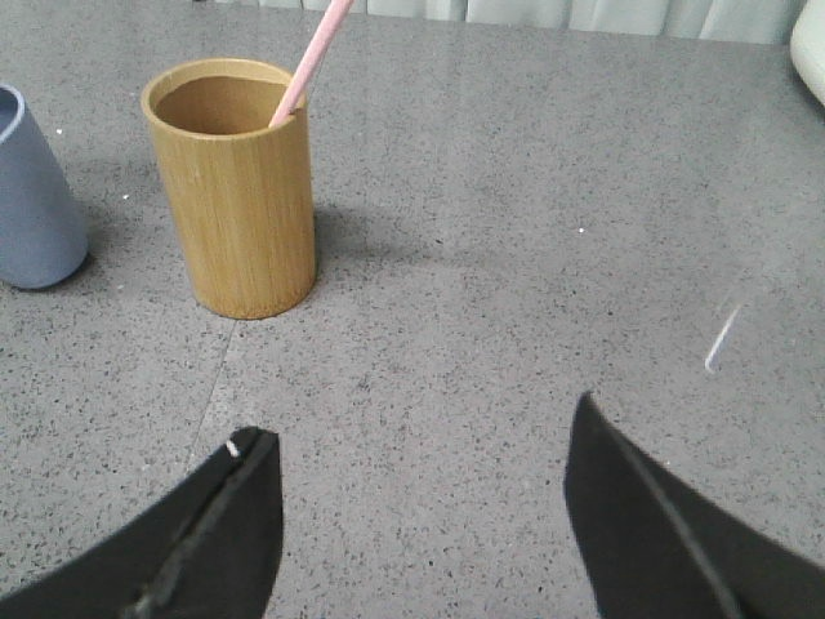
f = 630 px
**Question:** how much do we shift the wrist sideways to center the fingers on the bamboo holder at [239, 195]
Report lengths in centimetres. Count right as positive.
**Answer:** -9.1

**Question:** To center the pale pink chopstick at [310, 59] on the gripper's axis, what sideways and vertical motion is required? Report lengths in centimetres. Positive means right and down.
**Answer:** [-5.0, -6.9]

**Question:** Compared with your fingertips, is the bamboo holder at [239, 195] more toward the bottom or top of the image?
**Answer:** top

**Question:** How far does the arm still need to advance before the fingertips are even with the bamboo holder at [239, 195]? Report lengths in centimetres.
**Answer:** 22.4

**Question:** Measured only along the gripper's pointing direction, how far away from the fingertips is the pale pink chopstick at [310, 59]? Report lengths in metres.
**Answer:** 0.216

